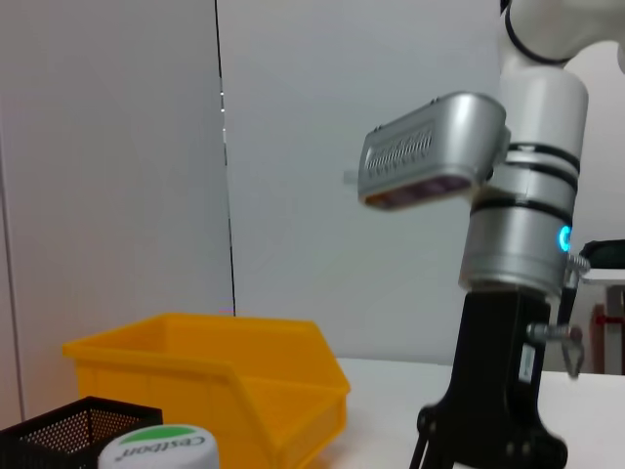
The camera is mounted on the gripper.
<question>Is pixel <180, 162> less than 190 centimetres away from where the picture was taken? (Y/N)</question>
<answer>Y.</answer>
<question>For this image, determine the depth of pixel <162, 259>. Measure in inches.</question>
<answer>Approximately 29.8 inches.</answer>
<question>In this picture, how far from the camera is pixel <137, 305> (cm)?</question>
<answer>Approximately 70.9 centimetres.</answer>
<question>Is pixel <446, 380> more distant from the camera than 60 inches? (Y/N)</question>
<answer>N.</answer>
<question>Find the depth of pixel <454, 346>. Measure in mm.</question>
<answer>Approximately 844 millimetres.</answer>
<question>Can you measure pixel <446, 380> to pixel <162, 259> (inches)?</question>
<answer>Approximately 15.5 inches.</answer>
